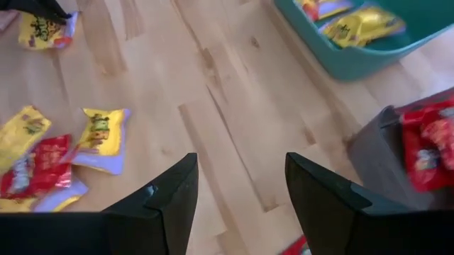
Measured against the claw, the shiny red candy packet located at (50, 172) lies left.
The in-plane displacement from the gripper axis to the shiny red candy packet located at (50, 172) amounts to 20.1 centimeters left and 7.8 centimeters down.
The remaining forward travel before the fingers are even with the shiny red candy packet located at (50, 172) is 11.7 centimeters.
